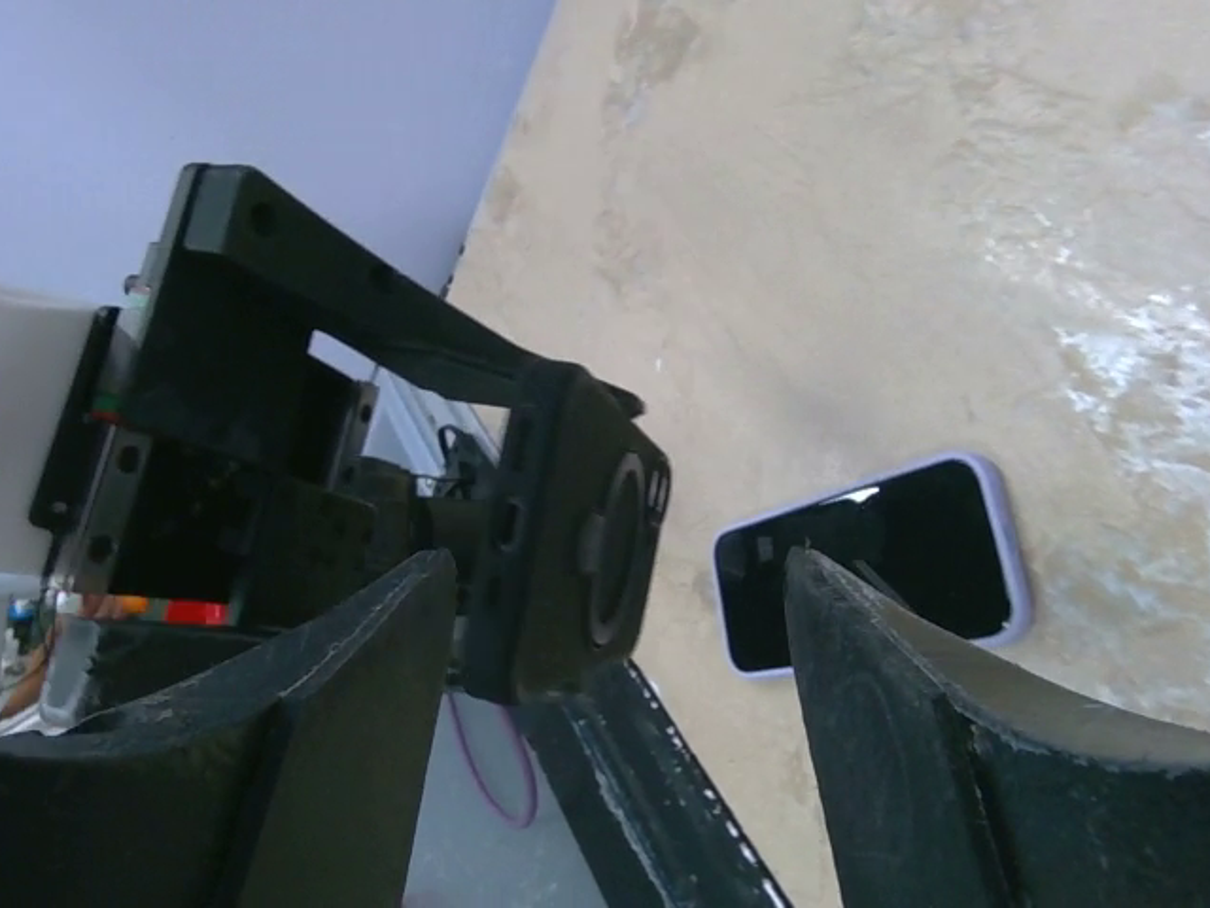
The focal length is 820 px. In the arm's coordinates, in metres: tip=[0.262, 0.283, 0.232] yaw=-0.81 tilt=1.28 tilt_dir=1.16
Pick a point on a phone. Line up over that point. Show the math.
Phone: pixel (910, 528)
Where the gripper would land: (1112, 646)
Gap right in the picture: about -0.064 m
Gap up in the picture: about 0.050 m
Picture right, in the arm's axes = (cos(yaw), sin(yaw)) = (cos(-0.81), sin(-0.81)) = (0.689, -0.724)
Picture up, in the arm's axes = (-sin(yaw), cos(yaw)) = (0.724, 0.689)
Move = gap right * picture right + gap up * picture up = -0.064 * (0.689, -0.724) + 0.050 * (0.724, 0.689) = (-0.008, 0.081) m
New position = tip + move = (0.262, 0.283) + (-0.008, 0.081) = (0.254, 0.364) m
Length of the move = sqrt((-0.008)^2 + 0.081^2) = 0.081 m
Lined up already (within 0.02 m)? 0.081 >= 0.02, so no
